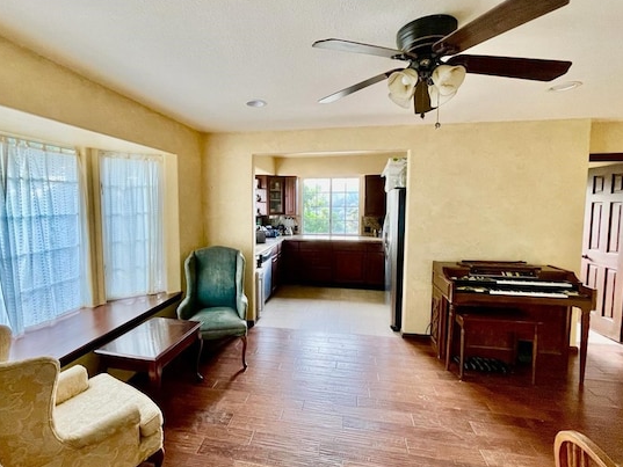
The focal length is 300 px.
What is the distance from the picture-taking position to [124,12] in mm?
1217

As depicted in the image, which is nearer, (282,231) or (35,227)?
(35,227)

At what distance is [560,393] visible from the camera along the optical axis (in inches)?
102

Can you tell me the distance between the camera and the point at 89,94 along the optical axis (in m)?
1.93

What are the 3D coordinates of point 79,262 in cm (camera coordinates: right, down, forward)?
(-199, 24, 246)

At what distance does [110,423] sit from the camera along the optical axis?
4.35 feet

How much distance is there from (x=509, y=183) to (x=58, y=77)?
3865mm

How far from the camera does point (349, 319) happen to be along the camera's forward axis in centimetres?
402

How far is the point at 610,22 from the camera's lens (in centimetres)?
141

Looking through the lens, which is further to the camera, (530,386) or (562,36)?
(530,386)

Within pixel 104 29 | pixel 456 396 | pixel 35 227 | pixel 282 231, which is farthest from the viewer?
pixel 282 231

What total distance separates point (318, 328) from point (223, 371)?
1.32 meters

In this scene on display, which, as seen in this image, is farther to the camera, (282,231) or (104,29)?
(282,231)

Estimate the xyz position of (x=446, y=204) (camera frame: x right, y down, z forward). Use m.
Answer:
(1.42, -0.32, 3.30)

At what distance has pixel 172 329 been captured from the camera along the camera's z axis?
91.3 inches

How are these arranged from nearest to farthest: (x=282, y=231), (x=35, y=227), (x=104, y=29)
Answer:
1. (x=104, y=29)
2. (x=35, y=227)
3. (x=282, y=231)

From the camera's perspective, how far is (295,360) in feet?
9.54

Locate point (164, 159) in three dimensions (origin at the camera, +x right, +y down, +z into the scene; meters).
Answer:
(-1.53, -0.77, 3.00)

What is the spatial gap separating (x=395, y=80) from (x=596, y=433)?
2.63 metres

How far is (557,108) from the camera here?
8.86 feet

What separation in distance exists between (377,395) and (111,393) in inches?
72.8

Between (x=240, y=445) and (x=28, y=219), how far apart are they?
210 cm

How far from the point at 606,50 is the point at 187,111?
2.90 meters
